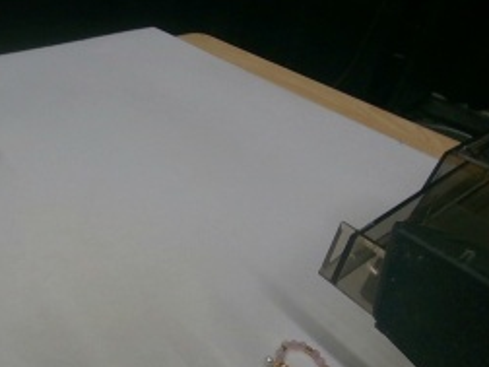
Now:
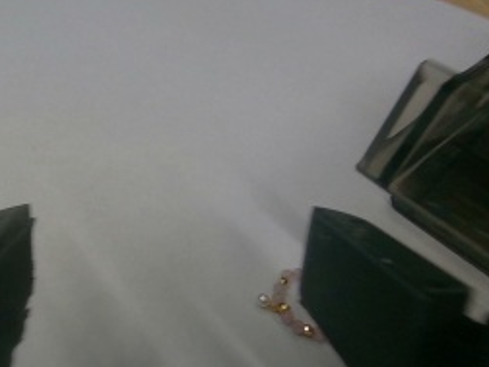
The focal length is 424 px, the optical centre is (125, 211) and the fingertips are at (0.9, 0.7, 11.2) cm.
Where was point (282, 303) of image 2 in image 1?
[282, 363]
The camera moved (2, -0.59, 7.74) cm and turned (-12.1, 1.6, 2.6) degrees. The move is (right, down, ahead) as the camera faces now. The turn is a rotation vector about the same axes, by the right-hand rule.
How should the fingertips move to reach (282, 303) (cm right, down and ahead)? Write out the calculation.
Same point in image 1: (282, 363)
Lens distortion: small
Corrected for the turn = (282, 363) rotated by (12.1, -1.6, -2.6) degrees = (266, 260)
Disparity in y = 260 - 303 = -43 px
Pixels from centre = 260 - 211 = 49 px
Depth = (focal length * move down - pixels from centre * move ahead) / disparity = (424 * (-0.59) - 49 * 7.74) / (-43) = (-250.16 - 379.26) / (-43) = -629.42 / (-43) = 14.6 cm
Right of the camera = (x - centre x) * depth / focal length = (282 - 125) * 14.6 / 424 = 5.4 cm
Down from the camera = (y - centre y) * depth / focal length = (303 - 211) * 14.6 / 424 = 3.2 cm
Offset = (right, down, depth) - fingertips = (5.4, 3.2, 14.6) - (0.9, 0.7, 11.2) = (4.5, 2.5, 3.4) cm
Would closing now pinch that exact spot? no
